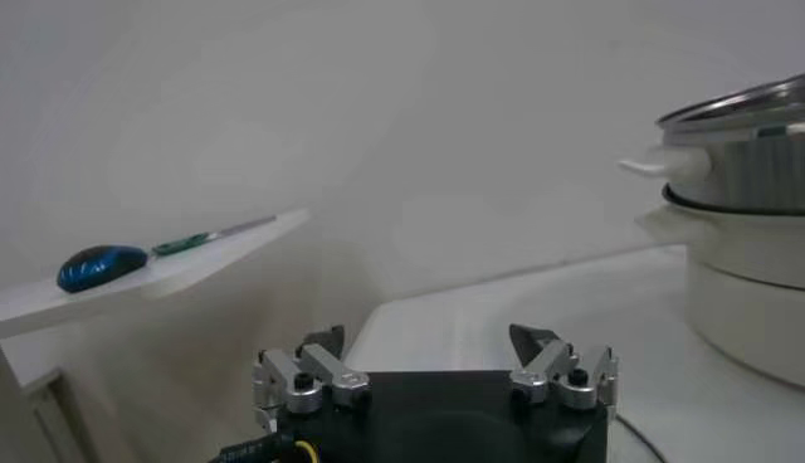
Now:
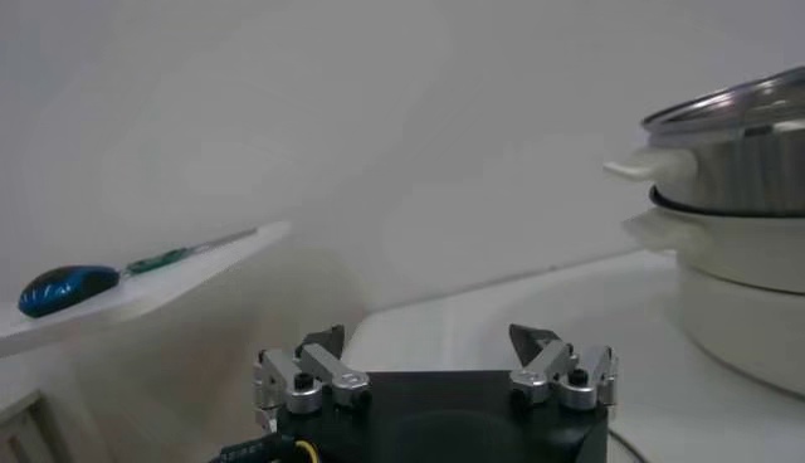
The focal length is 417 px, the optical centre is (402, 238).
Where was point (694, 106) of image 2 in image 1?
[712, 106]
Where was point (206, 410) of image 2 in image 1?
[220, 393]
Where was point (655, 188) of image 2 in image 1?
[668, 185]
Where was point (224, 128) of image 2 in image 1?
[245, 119]
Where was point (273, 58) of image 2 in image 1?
[295, 50]
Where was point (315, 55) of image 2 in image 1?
[335, 49]
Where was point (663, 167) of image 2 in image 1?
[677, 165]
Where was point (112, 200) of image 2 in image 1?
[135, 186]
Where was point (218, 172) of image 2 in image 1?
[238, 161]
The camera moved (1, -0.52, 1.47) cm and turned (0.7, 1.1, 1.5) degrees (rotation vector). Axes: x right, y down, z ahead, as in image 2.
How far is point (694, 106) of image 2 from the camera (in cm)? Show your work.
Same point in image 1: (712, 106)
Lens distortion: small
Corrected for the turn = (712, 106) rotated by (-0.7, -1.1, -1.5) degrees = (695, 106)
Disparity in x = 695 − 694 = 1 px, too small to triangulate
Depth by eye ≈ 42.2 cm
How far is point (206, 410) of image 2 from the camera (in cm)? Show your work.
Same point in image 1: (220, 393)
Lens distortion: small
Corrected for the turn = (220, 393) rotated by (-0.7, -1.1, -1.5) degrees = (214, 405)
Disparity in x = 214 − 206 = 8 px, too small to triangulate
Depth by eye ≈ 86.8 cm
